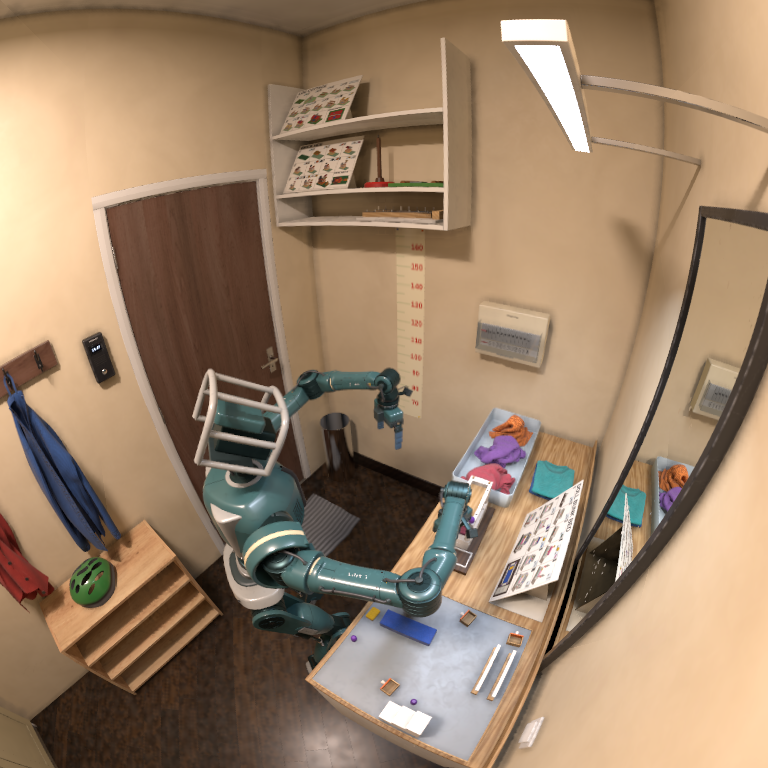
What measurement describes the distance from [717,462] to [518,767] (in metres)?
0.746

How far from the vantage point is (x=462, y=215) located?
1380mm

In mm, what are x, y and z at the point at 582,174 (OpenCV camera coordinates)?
(779, -822, 1121)

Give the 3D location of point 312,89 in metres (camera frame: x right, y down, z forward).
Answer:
(-0.364, -1.501, 1.413)

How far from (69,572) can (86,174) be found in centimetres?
168.2

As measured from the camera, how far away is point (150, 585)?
1.314 meters

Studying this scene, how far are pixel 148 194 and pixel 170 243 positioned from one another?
0.797ft

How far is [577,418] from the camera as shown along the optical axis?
1.612 m

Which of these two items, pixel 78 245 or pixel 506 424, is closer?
pixel 78 245

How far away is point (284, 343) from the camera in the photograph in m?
2.050

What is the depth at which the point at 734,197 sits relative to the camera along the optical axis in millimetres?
349

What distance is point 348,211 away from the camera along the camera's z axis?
1.780 metres

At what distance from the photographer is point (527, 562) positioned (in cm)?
99.7

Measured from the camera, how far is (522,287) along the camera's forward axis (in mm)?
1493

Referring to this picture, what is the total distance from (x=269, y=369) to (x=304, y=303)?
1.455ft

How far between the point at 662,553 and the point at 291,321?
200.6 centimetres

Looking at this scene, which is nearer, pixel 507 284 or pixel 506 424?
pixel 507 284

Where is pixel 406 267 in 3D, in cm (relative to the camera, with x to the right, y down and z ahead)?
(11.3, -58.3, 176.2)

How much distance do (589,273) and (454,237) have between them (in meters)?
0.624

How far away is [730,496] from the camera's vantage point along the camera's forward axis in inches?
11.09
